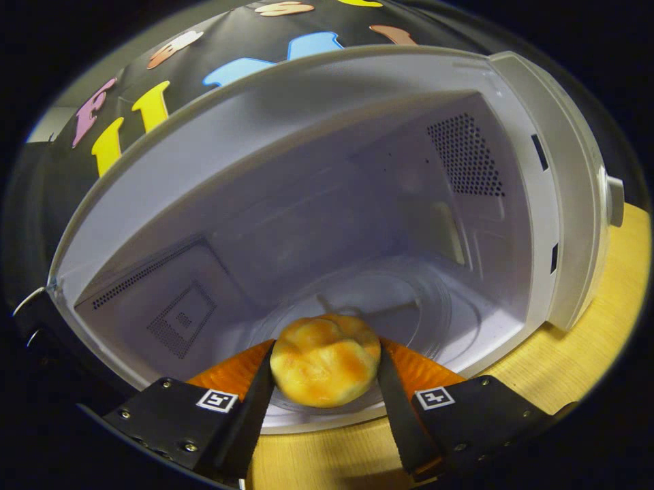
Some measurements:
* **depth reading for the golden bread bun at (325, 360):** 99 mm.
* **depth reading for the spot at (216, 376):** 82 mm.
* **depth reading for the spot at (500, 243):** 112 mm.
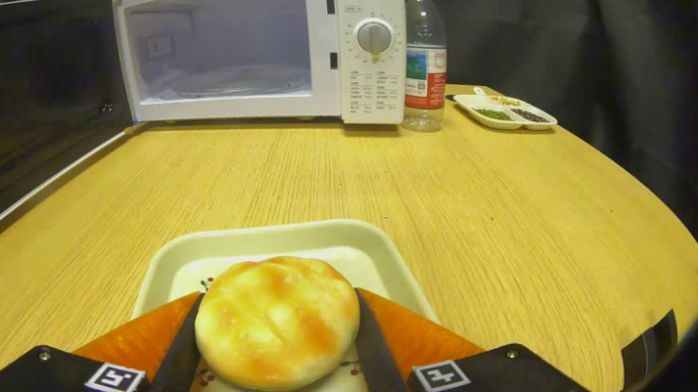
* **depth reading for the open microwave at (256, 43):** 353 mm.
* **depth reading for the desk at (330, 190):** 288 mm.
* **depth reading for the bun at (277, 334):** 102 mm.
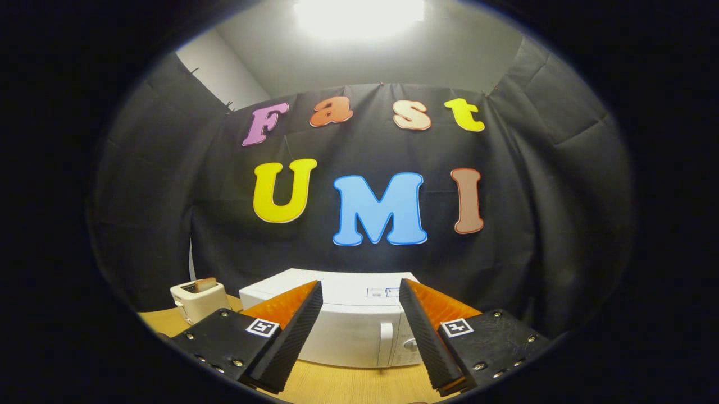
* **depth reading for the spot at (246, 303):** 263 mm.
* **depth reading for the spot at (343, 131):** 743 mm.
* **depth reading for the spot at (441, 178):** 662 mm.
